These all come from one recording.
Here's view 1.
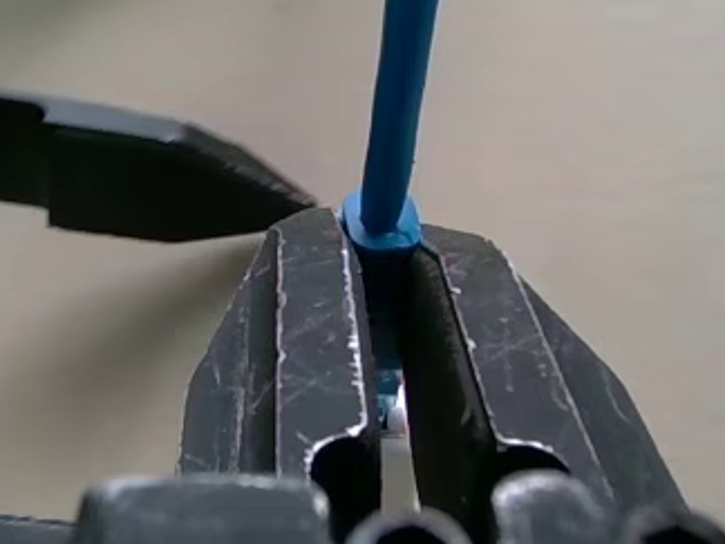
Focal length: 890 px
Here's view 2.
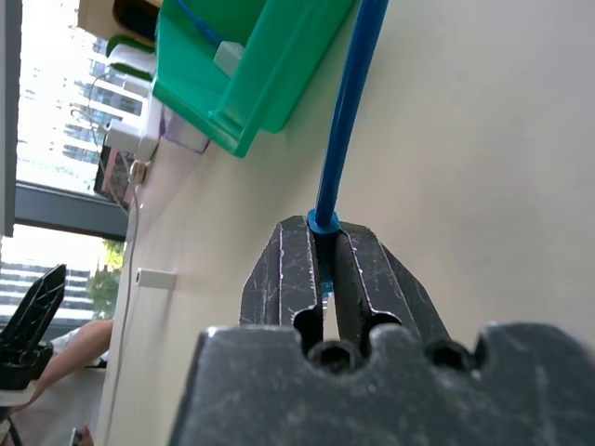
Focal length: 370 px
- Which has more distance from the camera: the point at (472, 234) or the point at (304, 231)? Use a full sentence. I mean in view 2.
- Between the point at (304, 231) and the point at (472, 234), the one lying at greater depth is the point at (472, 234).
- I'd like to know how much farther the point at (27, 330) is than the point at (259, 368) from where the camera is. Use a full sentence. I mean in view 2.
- The point at (27, 330) sits deeper in the scene than the point at (259, 368), by 33.3cm.
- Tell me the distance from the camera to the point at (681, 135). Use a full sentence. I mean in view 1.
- Measured from the camera, the point at (681, 135) is 14.5cm away.
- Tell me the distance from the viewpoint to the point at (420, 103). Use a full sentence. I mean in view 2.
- The scene depth at the point at (420, 103) is 13.8cm.
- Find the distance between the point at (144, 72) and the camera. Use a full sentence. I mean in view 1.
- The z-distance from the camera to the point at (144, 72) is 20.3cm.
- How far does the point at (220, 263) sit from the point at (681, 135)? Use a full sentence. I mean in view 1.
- The segment joining the point at (681, 135) and the point at (220, 263) has a length of 8.6cm.
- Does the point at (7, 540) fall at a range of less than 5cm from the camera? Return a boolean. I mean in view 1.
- false
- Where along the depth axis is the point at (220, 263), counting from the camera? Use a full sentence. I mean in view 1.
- The point at (220, 263) appears at a camera distance of 17.2cm.
